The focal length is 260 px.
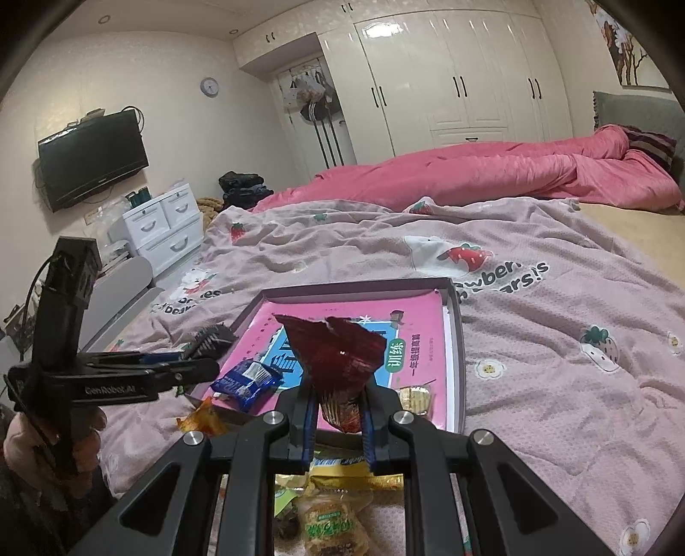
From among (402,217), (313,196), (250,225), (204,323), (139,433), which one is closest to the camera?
(139,433)

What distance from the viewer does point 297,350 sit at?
0.089m

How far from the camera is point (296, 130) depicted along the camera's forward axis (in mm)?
2875

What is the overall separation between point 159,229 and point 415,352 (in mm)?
1538

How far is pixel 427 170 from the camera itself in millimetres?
695

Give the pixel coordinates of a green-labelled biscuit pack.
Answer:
(330,526)

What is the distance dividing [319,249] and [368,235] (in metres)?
0.112

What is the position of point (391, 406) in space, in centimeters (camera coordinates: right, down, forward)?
(1.8, 3.8, 8.6)

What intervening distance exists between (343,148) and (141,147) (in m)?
2.372

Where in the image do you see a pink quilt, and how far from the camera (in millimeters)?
[492, 175], 595 millimeters

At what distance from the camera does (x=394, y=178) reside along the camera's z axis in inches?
28.10

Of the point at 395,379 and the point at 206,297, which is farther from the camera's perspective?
the point at 206,297

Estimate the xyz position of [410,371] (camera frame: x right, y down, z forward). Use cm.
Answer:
(7.4, 7.4, 25.7)

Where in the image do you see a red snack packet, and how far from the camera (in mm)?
(343, 364), 88 mm

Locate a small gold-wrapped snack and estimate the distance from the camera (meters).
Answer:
[413, 398], 0.202 meters

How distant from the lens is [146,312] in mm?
559

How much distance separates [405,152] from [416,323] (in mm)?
2463

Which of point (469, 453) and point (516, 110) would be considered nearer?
point (469, 453)

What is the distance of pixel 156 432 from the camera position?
243 mm

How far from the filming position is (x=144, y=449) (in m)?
0.222

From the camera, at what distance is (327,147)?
2943 millimetres
